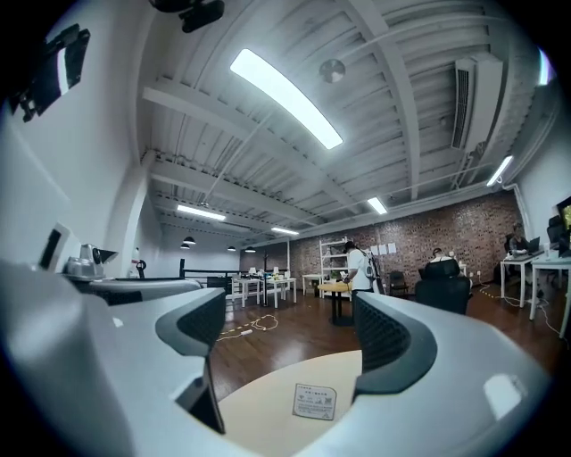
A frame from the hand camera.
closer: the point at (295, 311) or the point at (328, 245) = The point at (295, 311).
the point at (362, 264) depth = 1.79 meters.
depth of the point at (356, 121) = 1.39 meters.
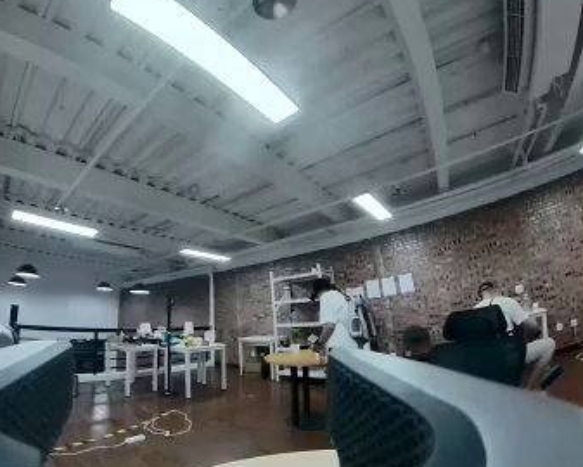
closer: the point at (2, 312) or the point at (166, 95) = The point at (166, 95).
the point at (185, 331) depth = 3.64 meters.
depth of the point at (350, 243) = 4.81 meters.
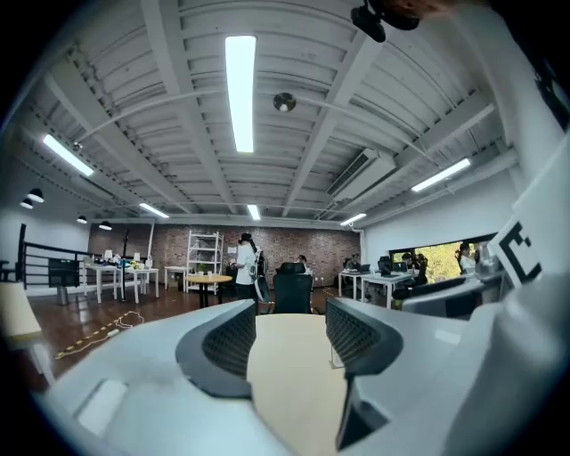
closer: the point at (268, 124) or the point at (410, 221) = The point at (268, 124).
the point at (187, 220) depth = 4.09 meters.
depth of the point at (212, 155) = 1.88 meters.
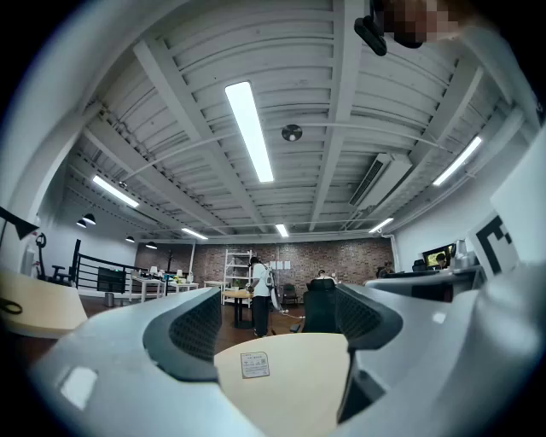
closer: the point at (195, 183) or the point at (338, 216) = The point at (195, 183).
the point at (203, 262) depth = 4.87 meters.
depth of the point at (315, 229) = 4.65 meters.
